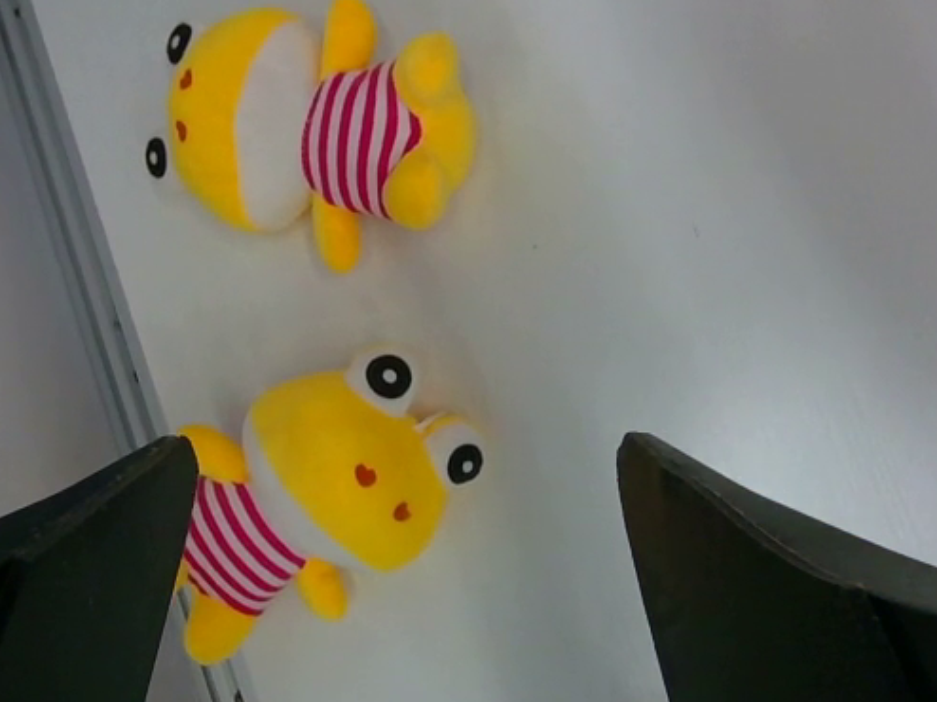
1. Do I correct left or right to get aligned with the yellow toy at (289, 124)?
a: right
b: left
b
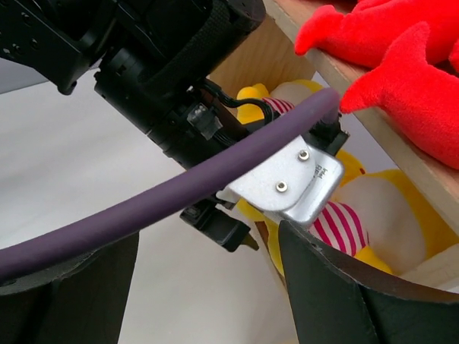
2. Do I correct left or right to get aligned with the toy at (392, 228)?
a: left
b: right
b
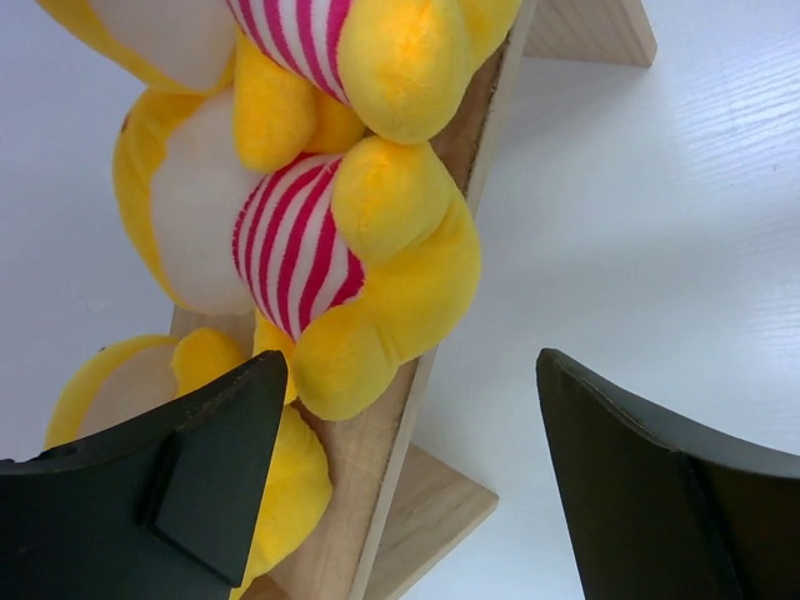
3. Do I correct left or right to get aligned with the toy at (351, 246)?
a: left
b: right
a
